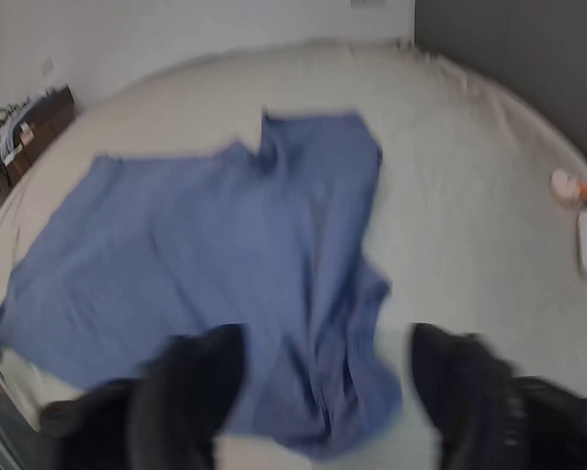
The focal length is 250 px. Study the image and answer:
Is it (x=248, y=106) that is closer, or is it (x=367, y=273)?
(x=367, y=273)

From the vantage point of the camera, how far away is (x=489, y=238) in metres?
0.200

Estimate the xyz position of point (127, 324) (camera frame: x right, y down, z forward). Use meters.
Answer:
(-0.180, 0.096, 0.217)

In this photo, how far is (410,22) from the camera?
820 mm

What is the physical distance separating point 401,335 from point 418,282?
0.168 ft

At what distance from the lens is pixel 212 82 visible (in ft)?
2.173

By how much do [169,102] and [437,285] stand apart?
2.602ft

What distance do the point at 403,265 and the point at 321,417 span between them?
0.486 feet

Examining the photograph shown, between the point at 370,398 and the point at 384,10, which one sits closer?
the point at 370,398

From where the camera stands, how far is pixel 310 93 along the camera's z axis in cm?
47.1

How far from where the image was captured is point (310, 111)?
41.0 centimetres

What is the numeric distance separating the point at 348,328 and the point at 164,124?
0.578 metres

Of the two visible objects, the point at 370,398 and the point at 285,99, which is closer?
the point at 370,398

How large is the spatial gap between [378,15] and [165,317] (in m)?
1.410

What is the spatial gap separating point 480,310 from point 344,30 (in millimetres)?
1326

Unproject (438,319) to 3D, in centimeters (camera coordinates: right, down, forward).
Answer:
(11.7, 7.2, 17.0)

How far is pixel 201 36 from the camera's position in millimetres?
953

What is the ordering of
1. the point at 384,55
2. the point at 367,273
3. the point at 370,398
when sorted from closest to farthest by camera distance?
the point at 370,398
the point at 367,273
the point at 384,55

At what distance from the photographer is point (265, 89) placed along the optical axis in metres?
0.526

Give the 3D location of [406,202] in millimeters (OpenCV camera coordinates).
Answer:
(124, -35, 247)

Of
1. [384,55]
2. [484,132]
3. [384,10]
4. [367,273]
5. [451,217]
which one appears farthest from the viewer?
[384,10]

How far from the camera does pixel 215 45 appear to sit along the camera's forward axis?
39.55 inches

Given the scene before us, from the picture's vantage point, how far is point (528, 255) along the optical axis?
0.176 metres
